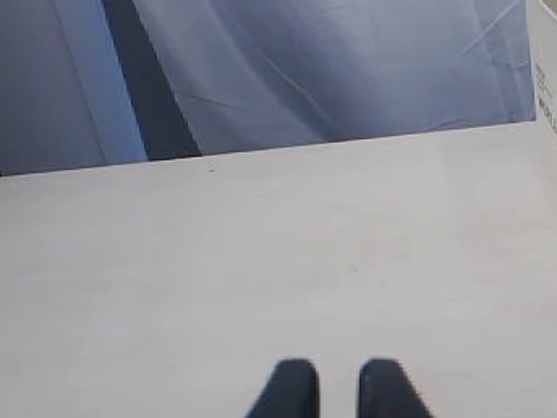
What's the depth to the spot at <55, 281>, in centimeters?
57.4 cm
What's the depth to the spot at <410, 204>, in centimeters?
57.7 cm
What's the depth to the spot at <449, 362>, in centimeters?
41.9 cm
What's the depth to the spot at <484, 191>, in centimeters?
57.4 cm
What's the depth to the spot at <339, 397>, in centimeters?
41.2 cm
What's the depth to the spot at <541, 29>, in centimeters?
48.8 cm
